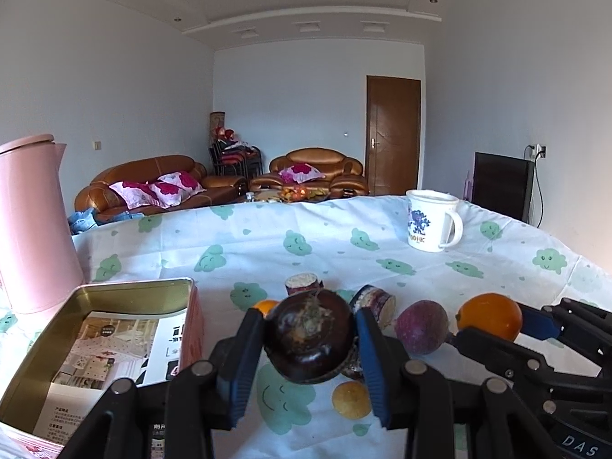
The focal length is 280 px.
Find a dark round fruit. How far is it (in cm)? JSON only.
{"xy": [310, 334], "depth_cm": 10.8}
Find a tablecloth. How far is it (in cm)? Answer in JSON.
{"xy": [476, 252], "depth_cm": 44.0}
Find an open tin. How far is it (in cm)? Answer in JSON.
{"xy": [103, 298], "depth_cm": 24.3}
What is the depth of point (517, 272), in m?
0.360
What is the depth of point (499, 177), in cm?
146.4
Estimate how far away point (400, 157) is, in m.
4.098
